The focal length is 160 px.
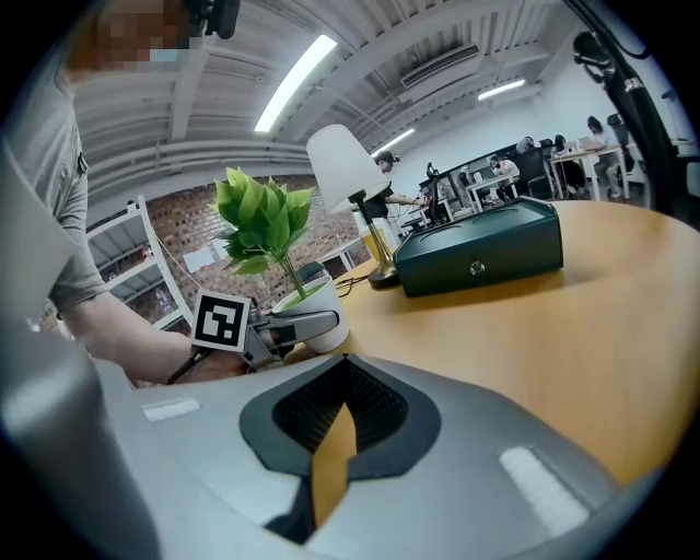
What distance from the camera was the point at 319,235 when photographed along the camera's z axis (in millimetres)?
2879

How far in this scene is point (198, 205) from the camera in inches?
59.52

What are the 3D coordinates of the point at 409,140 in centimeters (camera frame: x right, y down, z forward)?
(168.1, -365.7, 358.5)

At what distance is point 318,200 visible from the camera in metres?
3.020

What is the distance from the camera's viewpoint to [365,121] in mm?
2445

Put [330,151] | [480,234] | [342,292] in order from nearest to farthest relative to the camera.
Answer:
[480,234]
[330,151]
[342,292]

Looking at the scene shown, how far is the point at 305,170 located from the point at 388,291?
3461mm

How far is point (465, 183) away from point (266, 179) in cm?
459.0

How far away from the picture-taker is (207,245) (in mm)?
1557

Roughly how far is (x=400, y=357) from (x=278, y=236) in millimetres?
221

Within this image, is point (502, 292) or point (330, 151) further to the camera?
point (330, 151)

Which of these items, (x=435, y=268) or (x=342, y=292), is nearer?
(x=435, y=268)

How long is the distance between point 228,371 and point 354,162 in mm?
405

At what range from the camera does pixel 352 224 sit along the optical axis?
12.086 feet

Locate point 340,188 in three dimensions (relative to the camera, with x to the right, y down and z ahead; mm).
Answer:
(-12, -171, 301)

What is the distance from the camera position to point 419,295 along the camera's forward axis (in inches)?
10.29

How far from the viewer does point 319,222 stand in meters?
2.940

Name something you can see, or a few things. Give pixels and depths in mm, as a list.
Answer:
- pot (329, 338): 246 mm
